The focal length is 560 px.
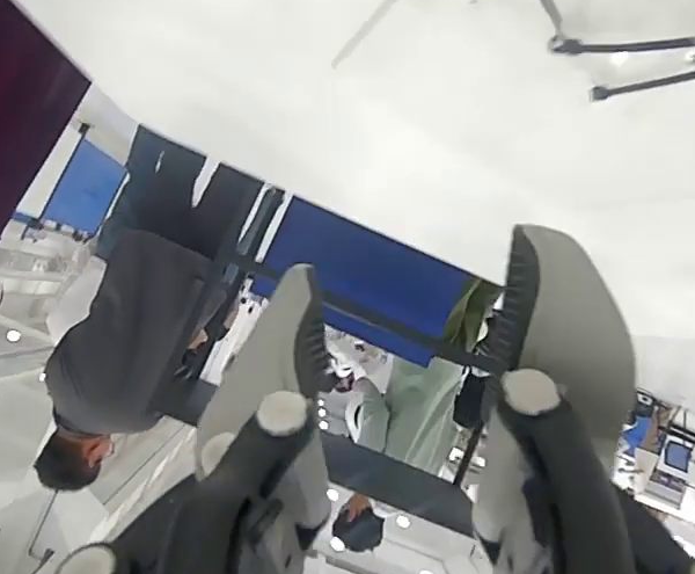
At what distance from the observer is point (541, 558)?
72 mm

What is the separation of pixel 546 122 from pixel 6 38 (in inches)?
73.72

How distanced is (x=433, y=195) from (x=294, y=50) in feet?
0.553

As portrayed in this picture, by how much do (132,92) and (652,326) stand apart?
489 millimetres

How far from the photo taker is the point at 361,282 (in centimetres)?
159.3

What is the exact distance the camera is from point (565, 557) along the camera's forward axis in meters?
0.067

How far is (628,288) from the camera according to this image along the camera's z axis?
1.316 feet

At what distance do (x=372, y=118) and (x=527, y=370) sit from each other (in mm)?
228

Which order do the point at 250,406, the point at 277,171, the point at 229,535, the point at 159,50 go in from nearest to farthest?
the point at 229,535
the point at 250,406
the point at 159,50
the point at 277,171

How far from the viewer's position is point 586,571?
0.065m

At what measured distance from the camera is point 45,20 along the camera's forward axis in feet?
1.152

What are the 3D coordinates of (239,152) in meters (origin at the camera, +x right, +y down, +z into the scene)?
(-0.093, -0.123, 0.517)

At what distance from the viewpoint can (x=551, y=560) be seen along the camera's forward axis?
69mm

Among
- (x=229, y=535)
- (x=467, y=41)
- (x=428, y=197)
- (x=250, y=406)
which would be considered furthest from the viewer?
(x=428, y=197)

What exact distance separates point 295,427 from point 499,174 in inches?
9.33

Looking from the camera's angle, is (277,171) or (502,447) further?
(277,171)

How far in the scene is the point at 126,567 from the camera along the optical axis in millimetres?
76

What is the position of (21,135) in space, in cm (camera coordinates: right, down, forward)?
(-95.8, -44.9, 167.8)

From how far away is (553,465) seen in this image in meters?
0.077

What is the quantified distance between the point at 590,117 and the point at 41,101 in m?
1.854

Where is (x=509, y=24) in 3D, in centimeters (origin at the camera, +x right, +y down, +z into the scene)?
(5.1, -7.9, 16.4)

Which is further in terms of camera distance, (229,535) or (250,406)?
(250,406)
